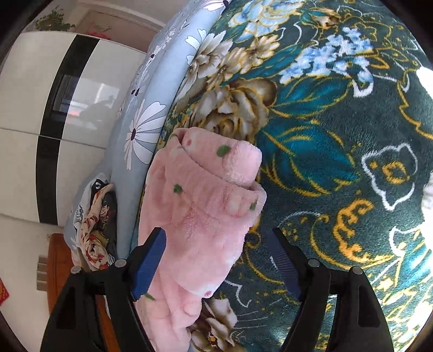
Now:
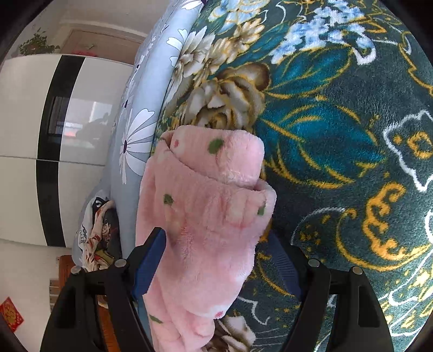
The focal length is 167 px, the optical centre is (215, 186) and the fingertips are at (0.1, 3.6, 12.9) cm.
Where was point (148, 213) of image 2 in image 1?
[156, 201]
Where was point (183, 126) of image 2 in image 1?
[196, 128]
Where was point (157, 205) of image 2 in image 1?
[166, 194]
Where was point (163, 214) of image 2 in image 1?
[171, 201]
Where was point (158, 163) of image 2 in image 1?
[170, 158]
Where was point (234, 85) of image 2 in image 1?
[244, 96]
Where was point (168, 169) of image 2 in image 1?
[180, 164]
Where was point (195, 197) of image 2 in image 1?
[202, 190]
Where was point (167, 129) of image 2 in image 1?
[177, 124]
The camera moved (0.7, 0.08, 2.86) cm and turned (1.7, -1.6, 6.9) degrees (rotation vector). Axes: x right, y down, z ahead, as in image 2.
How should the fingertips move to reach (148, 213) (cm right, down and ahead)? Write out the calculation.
Same point in image 1: (156, 201)
Lens distortion: too large to triangulate
Depth ~ 15.6 cm
Right of the camera ~ -6.8 cm
Down from the camera ~ 2.7 cm
From the fingertips = (right, down, depth) - fingertips = (-6.8, 2.7, 15.6) - (0.1, 3.6, 12.9) = (-6.9, -0.9, 2.7) cm
Between the fingers? no
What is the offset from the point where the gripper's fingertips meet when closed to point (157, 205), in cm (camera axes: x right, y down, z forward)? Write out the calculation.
Same point in image 1: (166, 194)
Lens distortion: too large to triangulate
Depth ~ 14.4 cm
Right of the camera ~ -5.3 cm
Down from the camera ~ 1.8 cm
From the fingertips = (right, down, depth) - fingertips = (-5.3, 1.8, 14.4) - (0.1, 3.6, 12.9) = (-5.4, -1.8, 1.5) cm
Between the fingers? no
